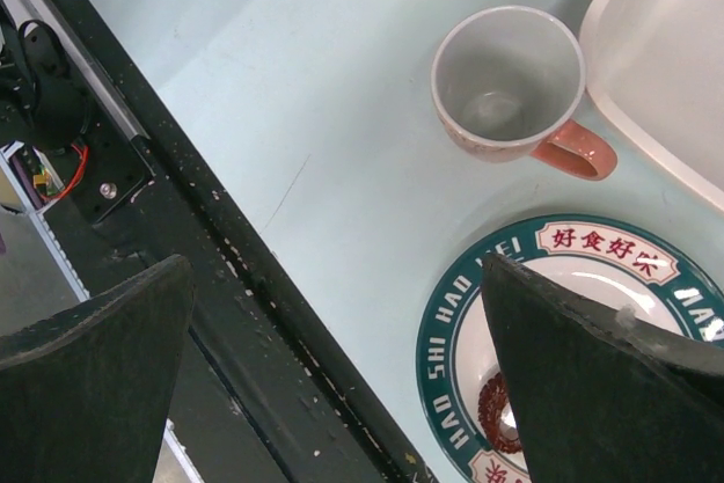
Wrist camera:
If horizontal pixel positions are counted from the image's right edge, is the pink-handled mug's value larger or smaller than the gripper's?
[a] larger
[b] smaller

[b]

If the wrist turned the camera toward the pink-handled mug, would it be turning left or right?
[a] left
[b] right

[b]

